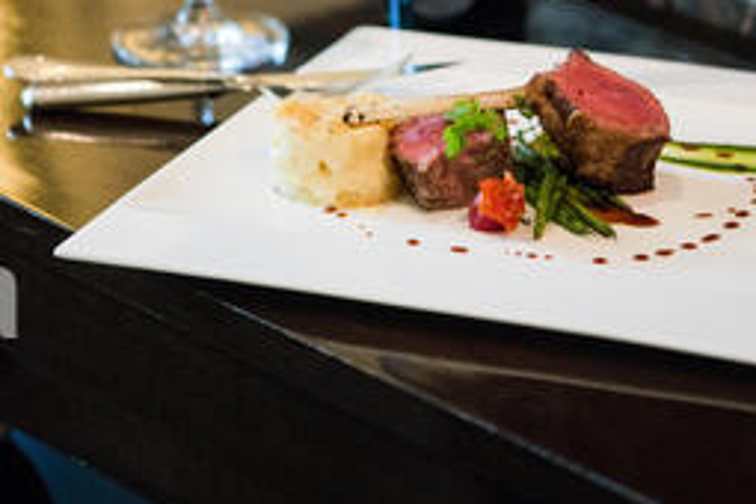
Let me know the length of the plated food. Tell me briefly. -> Roughly 14.0 centimeters.
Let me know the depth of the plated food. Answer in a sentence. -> The depth is 109.7 centimeters.
